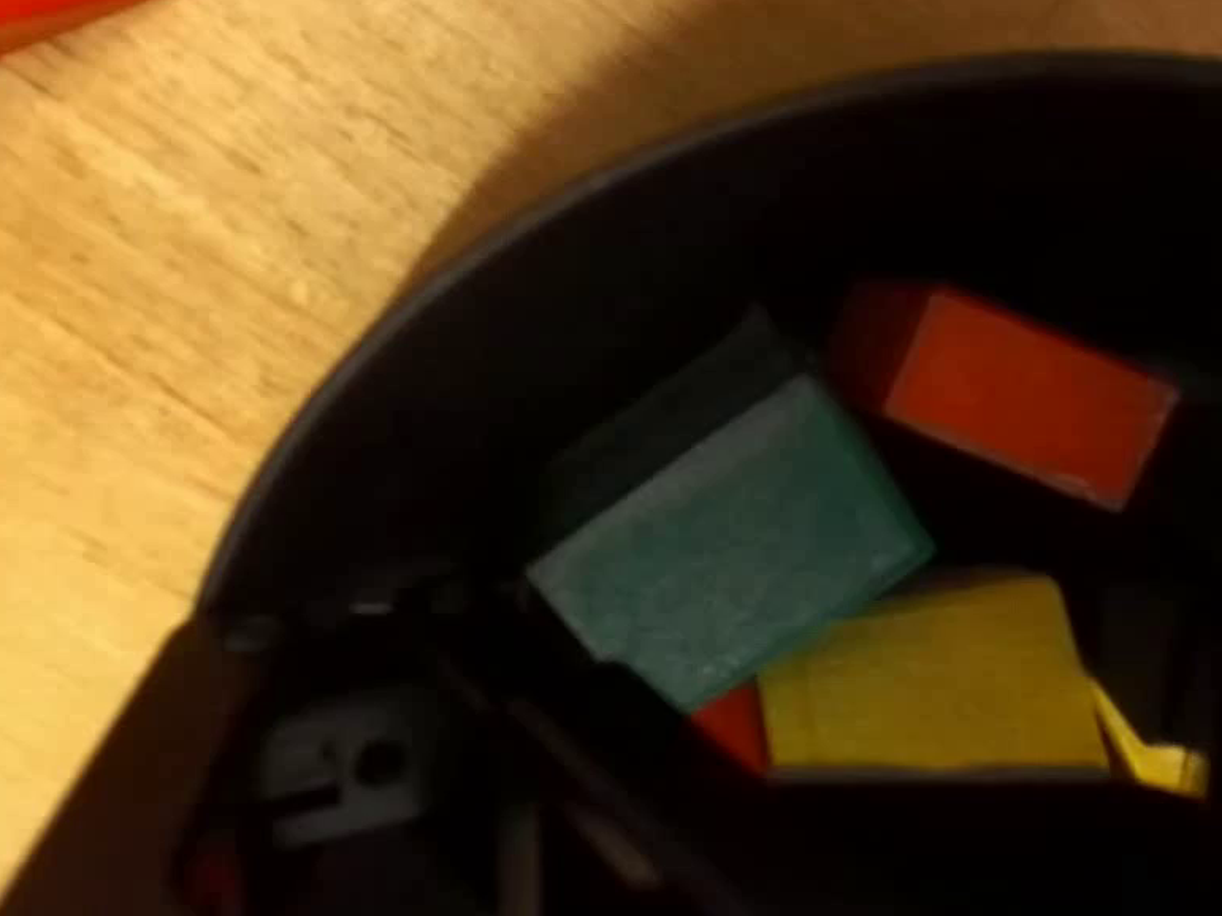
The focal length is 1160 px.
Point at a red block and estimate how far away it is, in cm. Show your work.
Pixel: (1026, 395)
Edges: (969, 452), (1022, 318)
Apparent size = sqrt((1022 - 969)^2 + (452 - 318)^2) = 144 px
Actual size: about 1.7 cm
Depth = focal length * actual size / apparent size = 1160 * 1.7 / 144 = 13.7 cm
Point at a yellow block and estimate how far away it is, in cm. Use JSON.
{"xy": [931, 680], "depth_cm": 14.5}
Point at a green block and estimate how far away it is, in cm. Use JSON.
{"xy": [740, 536], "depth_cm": 13.3}
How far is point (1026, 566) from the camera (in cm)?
16.5
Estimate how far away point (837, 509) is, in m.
0.133
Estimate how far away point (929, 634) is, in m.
0.147
